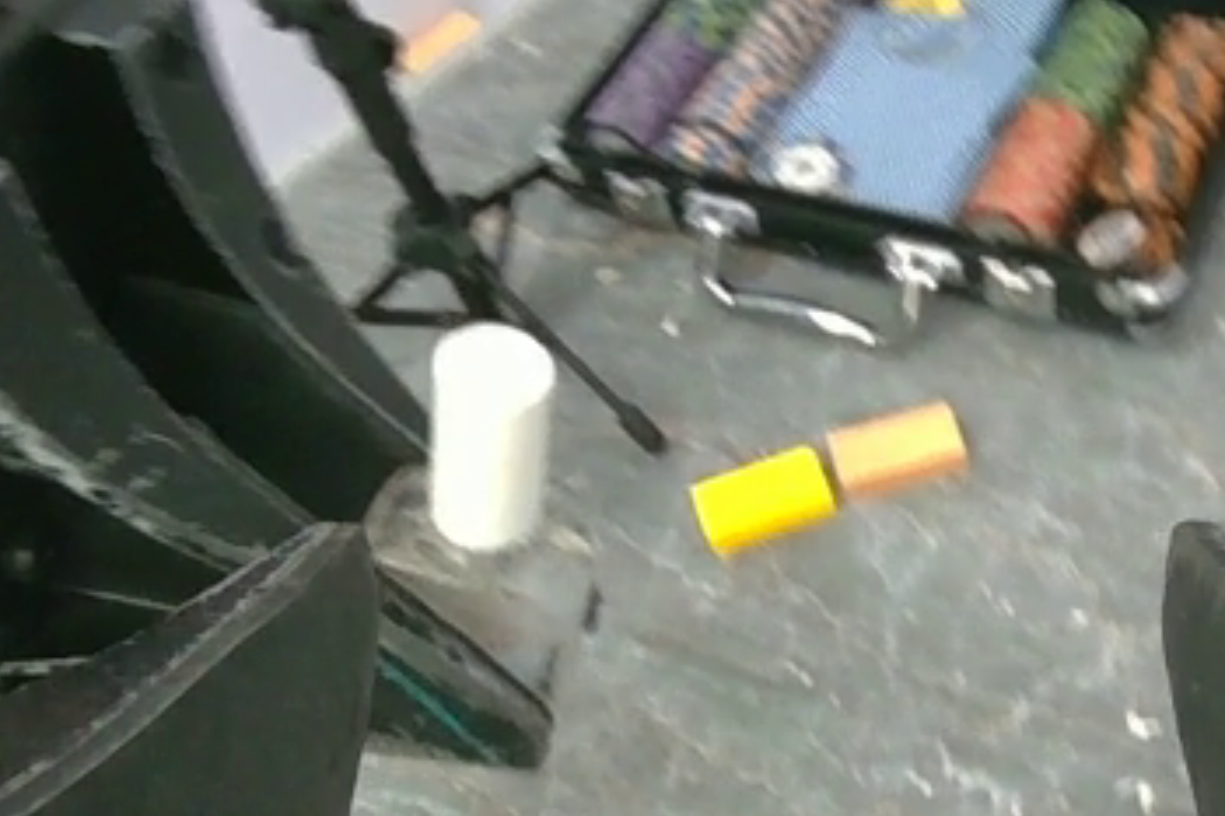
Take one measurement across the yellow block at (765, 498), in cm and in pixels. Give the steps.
Real span: about 5.0 cm
Opposite edges: (702, 523), (823, 477)
Span in the image = sqrt((823 - 702)^2 + (523 - 477)^2) = 129 px
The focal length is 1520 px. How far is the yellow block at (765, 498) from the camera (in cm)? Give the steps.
Depth = focal length * real span / span in the image = 1520 * 5.0 / 129 = 58.9 cm
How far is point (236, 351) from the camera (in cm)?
22.7
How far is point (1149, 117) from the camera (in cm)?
63.5
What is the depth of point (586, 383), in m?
0.620
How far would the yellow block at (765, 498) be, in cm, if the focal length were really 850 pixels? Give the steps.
Depth = focal length * real span / span in the image = 850 * 5.0 / 129 = 32.9 cm
